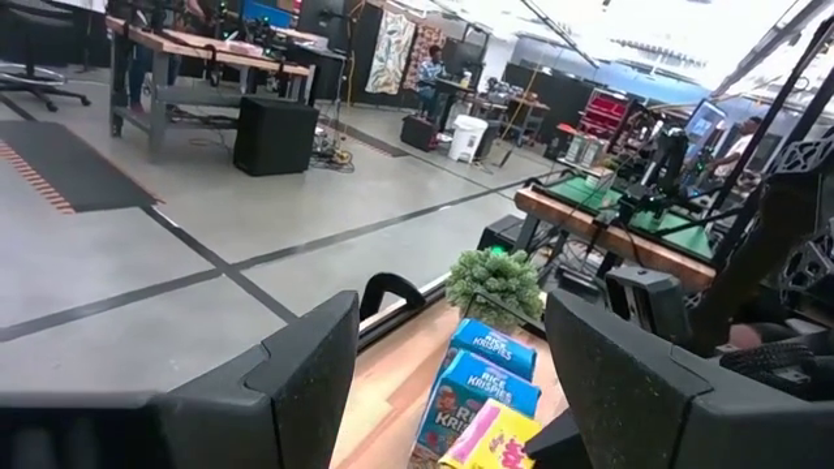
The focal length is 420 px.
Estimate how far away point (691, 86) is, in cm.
476.4
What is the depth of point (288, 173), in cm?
370.5
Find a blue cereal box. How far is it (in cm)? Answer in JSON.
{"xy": [476, 339], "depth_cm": 36.7}
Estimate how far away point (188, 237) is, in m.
2.36
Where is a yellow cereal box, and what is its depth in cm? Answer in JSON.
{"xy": [488, 448], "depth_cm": 26.9}
